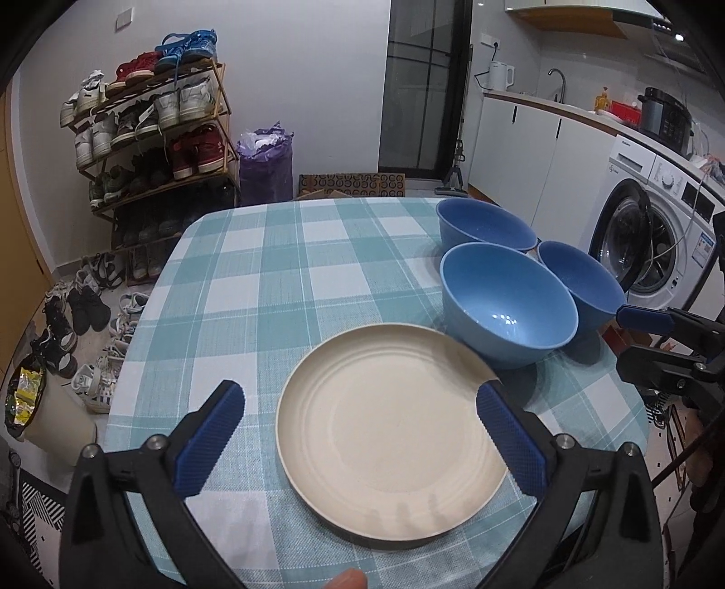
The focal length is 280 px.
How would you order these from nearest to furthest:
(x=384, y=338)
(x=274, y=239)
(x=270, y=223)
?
1. (x=384, y=338)
2. (x=274, y=239)
3. (x=270, y=223)

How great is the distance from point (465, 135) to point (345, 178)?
3.955 feet

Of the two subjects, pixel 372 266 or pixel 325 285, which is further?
pixel 372 266

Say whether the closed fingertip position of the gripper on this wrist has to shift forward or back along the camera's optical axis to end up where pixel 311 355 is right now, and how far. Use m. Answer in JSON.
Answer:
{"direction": "forward", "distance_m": 0.110}

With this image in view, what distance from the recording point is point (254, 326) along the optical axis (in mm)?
312

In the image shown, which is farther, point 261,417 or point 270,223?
point 270,223

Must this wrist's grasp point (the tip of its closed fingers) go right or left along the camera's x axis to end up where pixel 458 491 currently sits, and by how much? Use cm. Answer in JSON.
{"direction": "right", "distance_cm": 7.9}

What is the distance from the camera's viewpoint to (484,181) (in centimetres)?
176.4

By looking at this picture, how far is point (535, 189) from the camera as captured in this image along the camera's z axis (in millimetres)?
1301

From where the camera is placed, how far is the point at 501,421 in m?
0.082

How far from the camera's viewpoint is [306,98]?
2.955ft

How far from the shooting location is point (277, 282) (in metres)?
0.374

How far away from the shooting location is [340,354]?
0.861ft

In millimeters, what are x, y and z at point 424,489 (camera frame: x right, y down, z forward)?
(52, 151, 181)

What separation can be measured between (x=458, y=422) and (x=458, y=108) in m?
2.066

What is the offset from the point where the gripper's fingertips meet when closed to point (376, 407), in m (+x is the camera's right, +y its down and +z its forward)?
(0.015, 0.062, 0.107)

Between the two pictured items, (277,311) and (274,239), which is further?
(274,239)

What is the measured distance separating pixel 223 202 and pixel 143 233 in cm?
36.1

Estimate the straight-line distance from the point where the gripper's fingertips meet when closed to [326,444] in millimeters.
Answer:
118

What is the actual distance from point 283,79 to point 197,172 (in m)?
0.507

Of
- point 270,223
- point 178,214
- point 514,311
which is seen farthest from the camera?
point 178,214

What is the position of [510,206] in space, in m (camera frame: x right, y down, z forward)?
(0.987, -0.617, 1.562)

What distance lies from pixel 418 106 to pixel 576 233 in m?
1.295

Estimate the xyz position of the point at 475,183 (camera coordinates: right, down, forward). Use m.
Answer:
(0.886, -0.899, 1.870)

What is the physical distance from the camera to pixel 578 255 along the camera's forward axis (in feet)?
1.155

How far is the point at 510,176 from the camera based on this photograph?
4.878 feet

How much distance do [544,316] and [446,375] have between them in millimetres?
152
